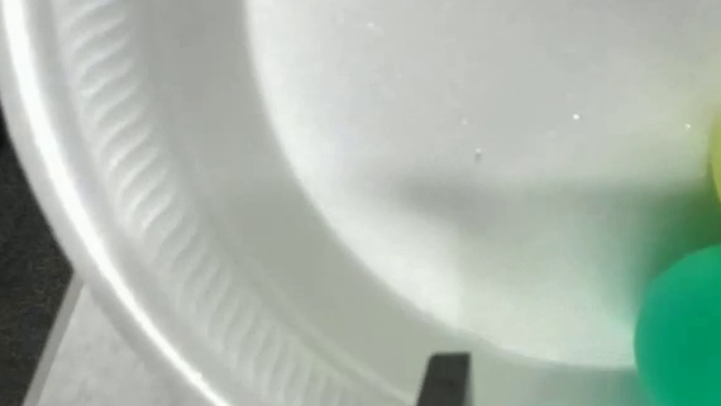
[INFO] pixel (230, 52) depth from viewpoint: 18 cm
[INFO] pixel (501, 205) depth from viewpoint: 19 cm
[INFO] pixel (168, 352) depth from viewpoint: 18 cm
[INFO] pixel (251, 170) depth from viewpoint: 19 cm
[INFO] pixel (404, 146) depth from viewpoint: 19 cm
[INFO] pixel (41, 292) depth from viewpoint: 111 cm
